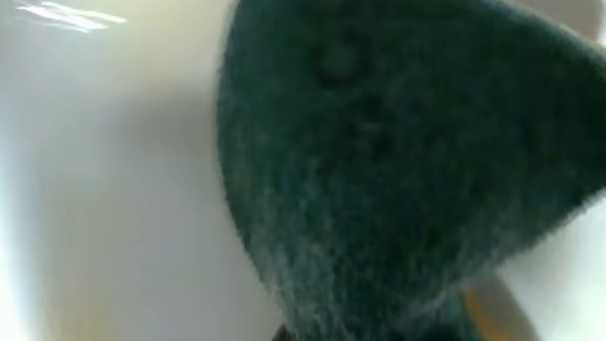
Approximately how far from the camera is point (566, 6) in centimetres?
10.4

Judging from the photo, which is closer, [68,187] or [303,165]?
[303,165]

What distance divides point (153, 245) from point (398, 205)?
4.8 centimetres

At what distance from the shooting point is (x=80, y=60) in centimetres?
10.1

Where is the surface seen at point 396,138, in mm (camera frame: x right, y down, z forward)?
(13, -4, 80)

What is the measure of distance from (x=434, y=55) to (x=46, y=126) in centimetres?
6.6

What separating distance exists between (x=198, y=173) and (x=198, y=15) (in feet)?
0.09

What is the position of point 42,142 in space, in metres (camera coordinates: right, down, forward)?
(-0.044, -0.005, 0.102)

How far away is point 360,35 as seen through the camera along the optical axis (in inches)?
3.17

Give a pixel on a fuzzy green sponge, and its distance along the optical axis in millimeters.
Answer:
(423, 165), 81 millimeters

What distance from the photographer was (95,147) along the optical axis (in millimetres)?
103

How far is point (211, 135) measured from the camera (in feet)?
0.34

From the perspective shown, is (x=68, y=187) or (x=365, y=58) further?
(x=68, y=187)

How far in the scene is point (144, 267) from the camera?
106 mm

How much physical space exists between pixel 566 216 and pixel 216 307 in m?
0.07

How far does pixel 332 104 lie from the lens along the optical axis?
0.08 metres

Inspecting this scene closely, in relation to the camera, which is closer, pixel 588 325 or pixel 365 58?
pixel 365 58

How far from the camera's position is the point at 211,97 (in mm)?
103
